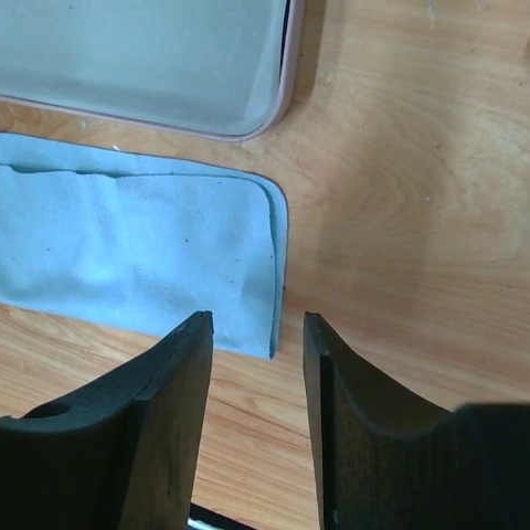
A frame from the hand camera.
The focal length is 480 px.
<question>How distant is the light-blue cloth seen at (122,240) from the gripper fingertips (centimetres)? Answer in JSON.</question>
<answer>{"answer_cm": 6.2}</answer>
